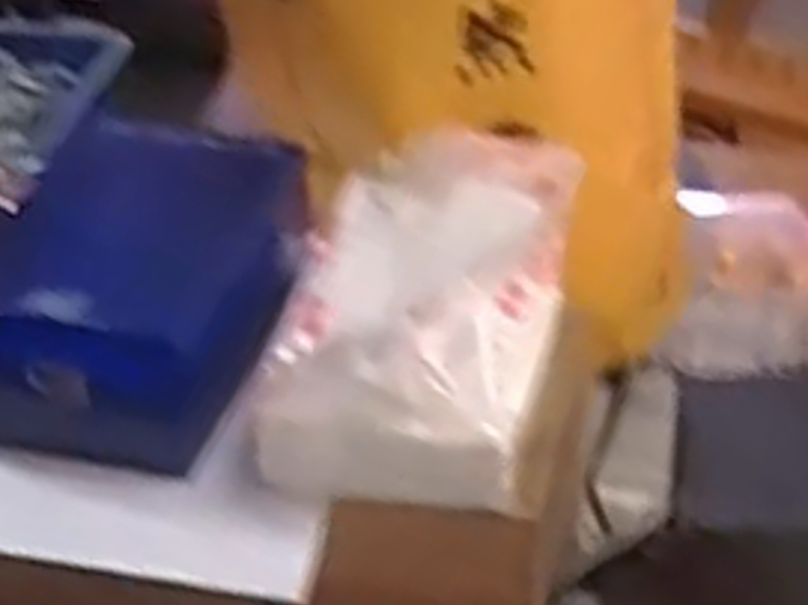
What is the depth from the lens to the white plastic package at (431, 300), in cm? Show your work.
Edge pixels: (431, 138), (431, 509)
Physical size across the line of sight ~ 13.1 cm
Size in the image = 509 - 138 = 371 px
Focal length ~ 1740 px
Depth = focal length * physical size / size in the image = 1740 * 13.1 / 371 = 61.4 cm
